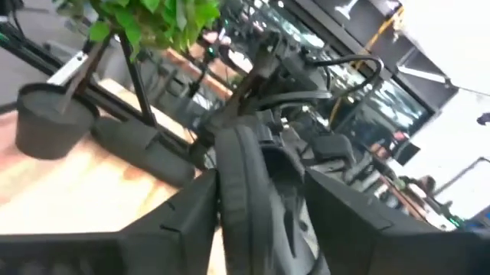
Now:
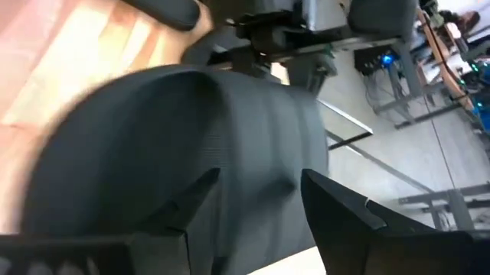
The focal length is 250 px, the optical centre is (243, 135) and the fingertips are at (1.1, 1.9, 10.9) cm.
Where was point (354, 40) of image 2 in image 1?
[317, 167]
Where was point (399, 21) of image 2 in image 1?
[343, 148]
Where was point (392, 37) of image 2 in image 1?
[340, 160]
